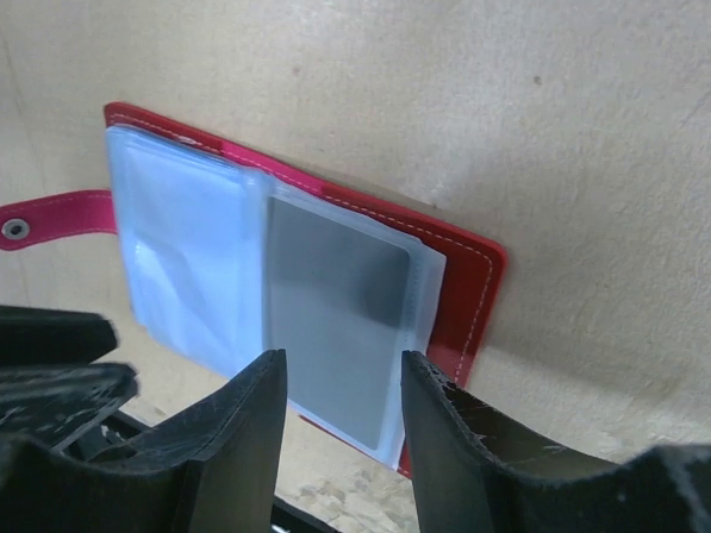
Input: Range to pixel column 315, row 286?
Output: 176 millimeters
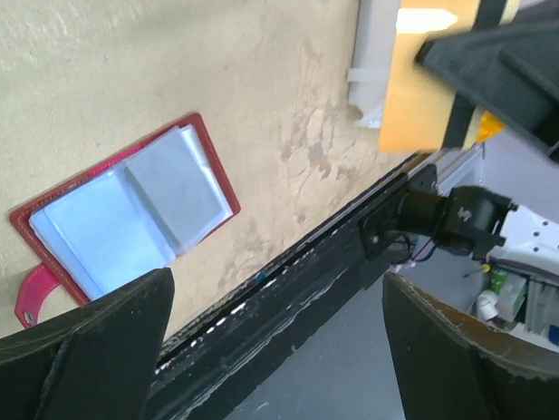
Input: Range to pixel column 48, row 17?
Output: 254 millimeters
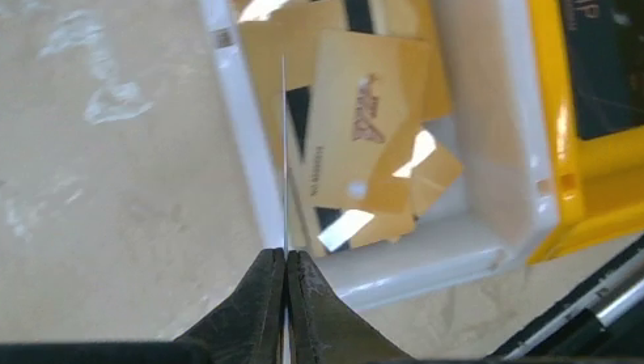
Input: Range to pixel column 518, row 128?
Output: 233 millimeters
